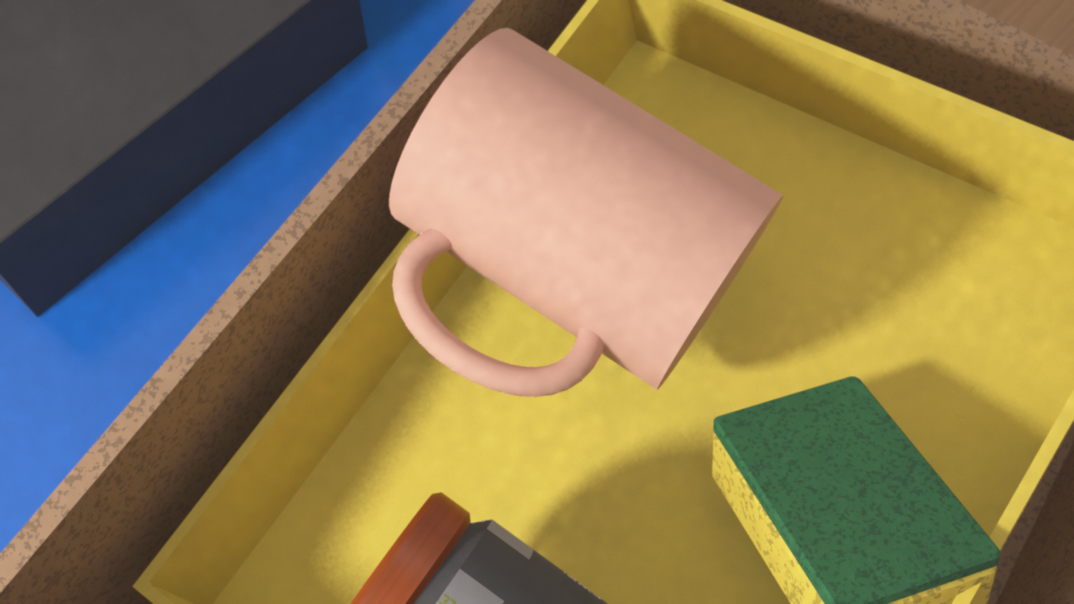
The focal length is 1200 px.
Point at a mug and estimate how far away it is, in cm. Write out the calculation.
Location: (568, 216)
Edges: (403, 151), (698, 332)
Span in the image = sqrt((698 - 403)^2 + (332 - 151)^2) = 346 px
Real span: about 11.5 cm
Depth = focal length * real span / span in the image = 1200 * 11.5 / 346 = 39.9 cm
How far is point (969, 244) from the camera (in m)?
0.458
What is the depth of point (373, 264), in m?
0.493
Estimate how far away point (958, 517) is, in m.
0.366
